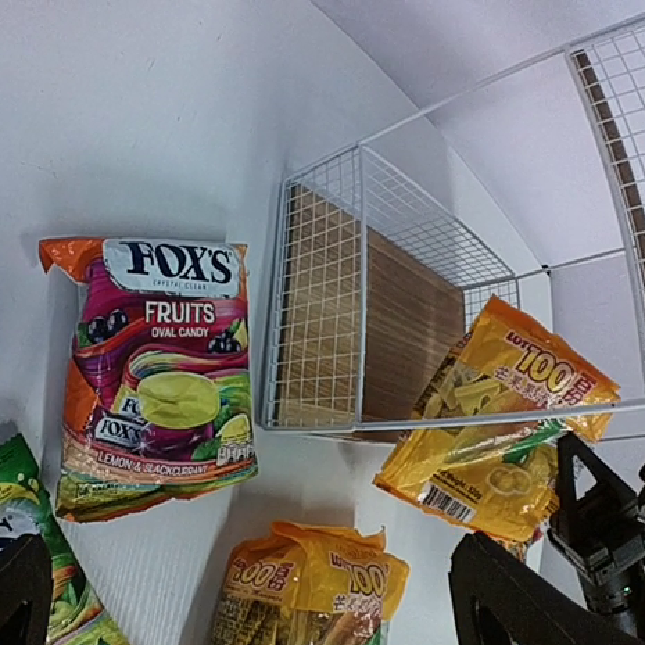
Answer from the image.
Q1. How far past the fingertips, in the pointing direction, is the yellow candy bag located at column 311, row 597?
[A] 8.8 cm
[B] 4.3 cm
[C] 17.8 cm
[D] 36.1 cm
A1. [A]

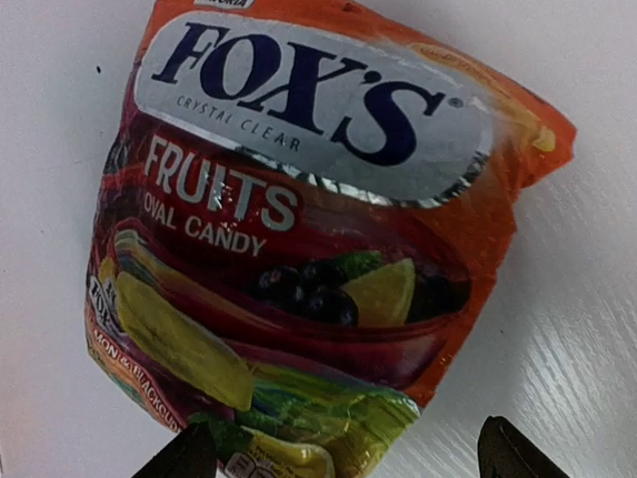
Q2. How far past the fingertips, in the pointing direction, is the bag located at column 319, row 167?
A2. 1.2 cm.

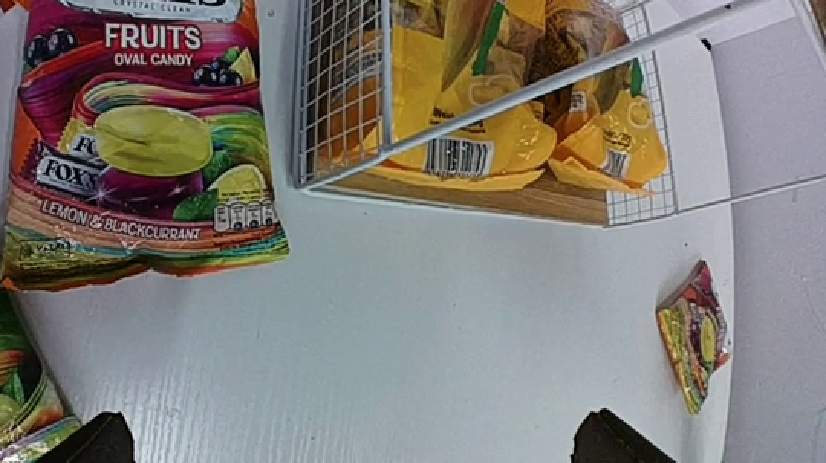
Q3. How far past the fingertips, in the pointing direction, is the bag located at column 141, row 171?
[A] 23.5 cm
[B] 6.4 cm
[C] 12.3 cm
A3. [C]

